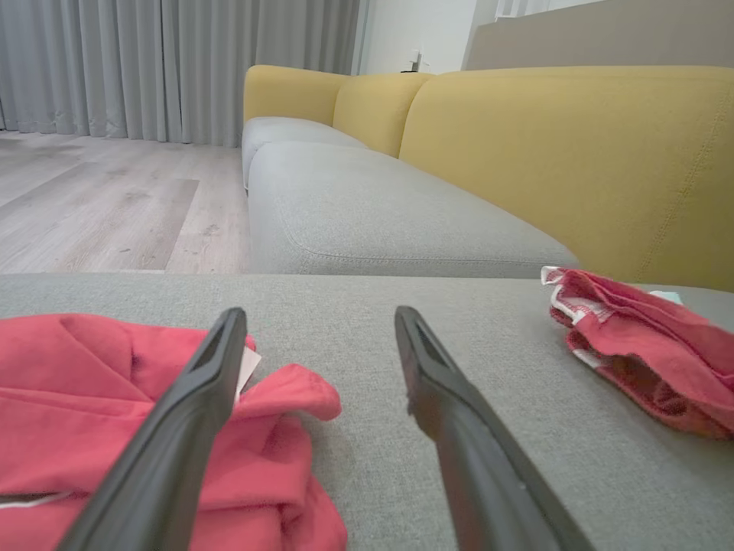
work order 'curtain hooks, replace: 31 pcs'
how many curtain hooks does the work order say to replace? 31 pcs
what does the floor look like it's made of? light wood or wood-look planks
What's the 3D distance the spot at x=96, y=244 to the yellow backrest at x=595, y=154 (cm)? 141 cm.
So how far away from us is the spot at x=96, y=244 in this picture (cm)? 116 cm.
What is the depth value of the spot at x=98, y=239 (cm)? 120 cm.
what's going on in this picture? two dark gripper fingers are held above a grey couch seat with red fabric lying on either side, with a yellow backrest and grey curtains behind.
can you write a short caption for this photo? a gripper reaches over a sofa with crumpled cloth on it.
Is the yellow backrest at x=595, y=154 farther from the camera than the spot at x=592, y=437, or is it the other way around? The yellow backrest at x=595, y=154.
